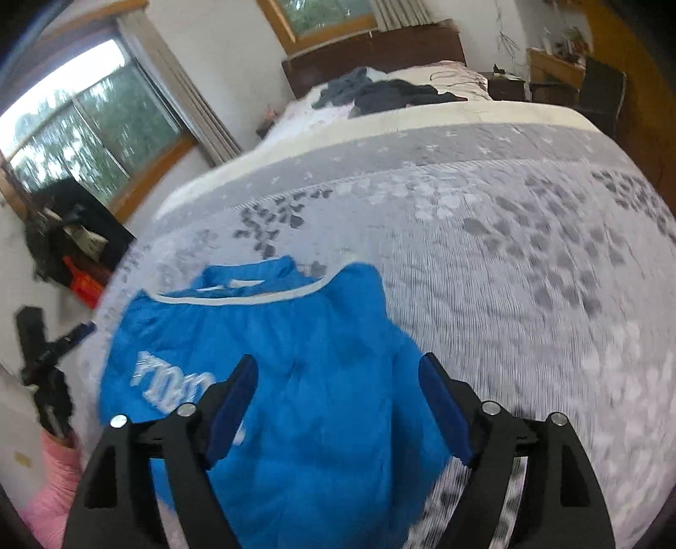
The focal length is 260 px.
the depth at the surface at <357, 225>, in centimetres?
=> 32.2 cm
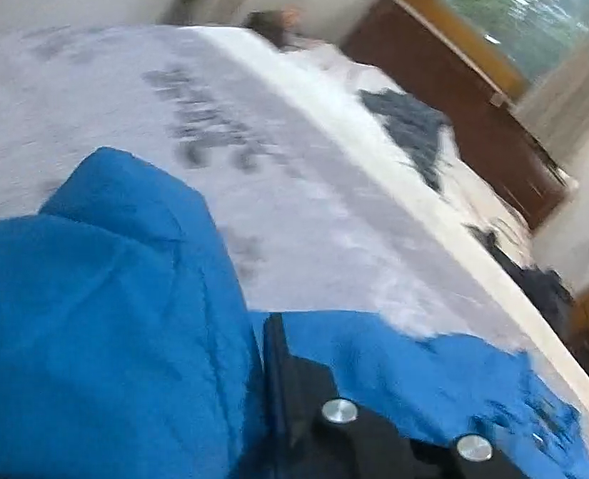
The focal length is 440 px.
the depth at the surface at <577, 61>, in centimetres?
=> 220.5 cm
